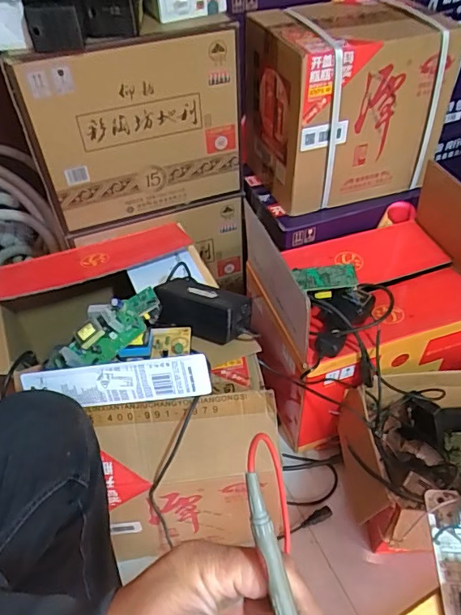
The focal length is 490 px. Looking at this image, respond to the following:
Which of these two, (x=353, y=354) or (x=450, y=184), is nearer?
(x=353, y=354)

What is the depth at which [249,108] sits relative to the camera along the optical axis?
1.018 meters

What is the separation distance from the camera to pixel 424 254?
3.170 ft

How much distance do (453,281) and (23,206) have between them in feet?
3.201

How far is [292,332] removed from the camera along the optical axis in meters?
0.785

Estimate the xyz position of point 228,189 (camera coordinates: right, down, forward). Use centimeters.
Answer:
(-0.4, -24.6, 106.8)

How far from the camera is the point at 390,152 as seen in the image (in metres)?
0.960

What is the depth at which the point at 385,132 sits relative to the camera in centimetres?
92.9

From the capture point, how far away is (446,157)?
1.258 m

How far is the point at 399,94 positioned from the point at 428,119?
10.6 centimetres

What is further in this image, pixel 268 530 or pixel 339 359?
pixel 339 359

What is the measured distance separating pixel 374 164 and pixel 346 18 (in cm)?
25.1

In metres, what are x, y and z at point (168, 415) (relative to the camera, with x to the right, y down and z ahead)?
(-0.081, 0.140, 0.628)

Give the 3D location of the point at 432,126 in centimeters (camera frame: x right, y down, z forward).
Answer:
(38.7, -34.3, 96.8)

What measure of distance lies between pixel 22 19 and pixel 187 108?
0.929 ft

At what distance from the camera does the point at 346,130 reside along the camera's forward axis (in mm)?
904

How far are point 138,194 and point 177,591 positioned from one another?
864mm

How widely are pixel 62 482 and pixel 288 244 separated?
624 mm

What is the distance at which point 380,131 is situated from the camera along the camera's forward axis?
92.5cm

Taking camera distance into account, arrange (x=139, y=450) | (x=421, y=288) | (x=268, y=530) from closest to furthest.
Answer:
(x=268, y=530) → (x=139, y=450) → (x=421, y=288)

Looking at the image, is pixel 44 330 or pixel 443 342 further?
pixel 44 330

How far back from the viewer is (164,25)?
0.854 metres

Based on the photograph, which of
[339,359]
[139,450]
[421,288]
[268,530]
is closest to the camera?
[268,530]
